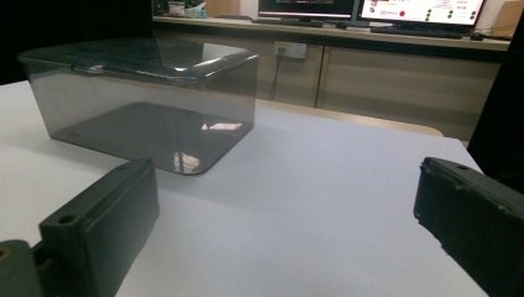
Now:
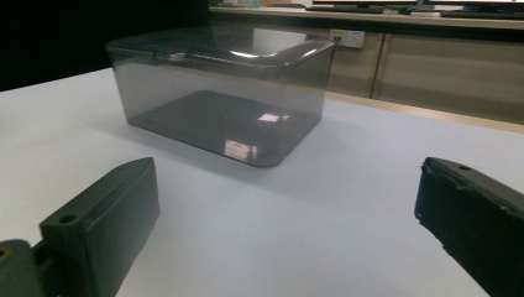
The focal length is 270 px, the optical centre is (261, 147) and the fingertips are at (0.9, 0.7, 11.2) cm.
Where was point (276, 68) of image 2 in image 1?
[195, 80]
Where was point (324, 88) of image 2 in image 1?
[255, 98]
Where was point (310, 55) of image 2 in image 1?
[232, 67]
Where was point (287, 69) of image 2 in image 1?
[207, 81]
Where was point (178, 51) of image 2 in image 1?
[96, 64]
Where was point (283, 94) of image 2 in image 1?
[207, 104]
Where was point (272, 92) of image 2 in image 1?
[195, 102]
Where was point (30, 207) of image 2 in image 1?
out of view
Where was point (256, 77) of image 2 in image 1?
[176, 89]
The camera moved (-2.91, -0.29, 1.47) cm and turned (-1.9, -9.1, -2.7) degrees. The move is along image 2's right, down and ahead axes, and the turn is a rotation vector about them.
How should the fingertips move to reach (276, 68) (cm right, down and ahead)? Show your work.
Match in image 1: (195, 80)
Lens distortion: small
Corrected for the turn = (195, 80) rotated by (1.9, 9.1, 2.7) degrees = (242, 70)
Disparity in x = 242 - 276 = -34 px
Pixels from centre = 242 - 261 = -19 px
Depth = (focal length · move right - pixels from centre · move ahead) / disparity = (270 · (-2.91) - (-19) · 1.47) / (-34) = (-785.7 - (-27.93)) / (-34) = -757.77 / (-34) = 22.3 cm
Right of the camera = (x - centre x) · depth / focal length = (276 - 261) · 22.3 / 270 = 1.2 cm
Down from the camera = (y - centre y) · depth / focal length = (68 - 147) · 22.3 / 270 = -6.5 cm
Offset = (right, down, depth) - fingertips = (1.2, -6.5, 22.3) - (0.9, 0.7, 11.2) = (0.3, -7.2, 11.1) cm
Is that point where the fingertips would close? no
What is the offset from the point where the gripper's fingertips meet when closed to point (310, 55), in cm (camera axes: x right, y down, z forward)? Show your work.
Match in image 1: (232, 67)
Lens distortion: small
Corrected for the turn = (232, 67) rotated by (1.9, 9.1, 2.7) degrees = (279, 57)
Disparity in x = 279 - 310 = -31 px
Pixels from centre = 279 - 261 = 18 px
Depth = (focal length · move right - pixels from centre · move ahead) / disparity = (270 · (-2.91) - 18 · 1.47) / (-31) = (-785.7 - 26.46) / (-31) = -812.16 / (-31) = 26.2 cm
Right of the camera ≈ 4.8 cm
Down from the camera ≈ -9.1 cm
Offset = (right, down, depth) - fingertips = (4.8, -9.1, 26.2) - (0.9, 0.7, 11.2) = (3.9, -9.8, 15.0) cm
Is that point where the fingertips would close? no
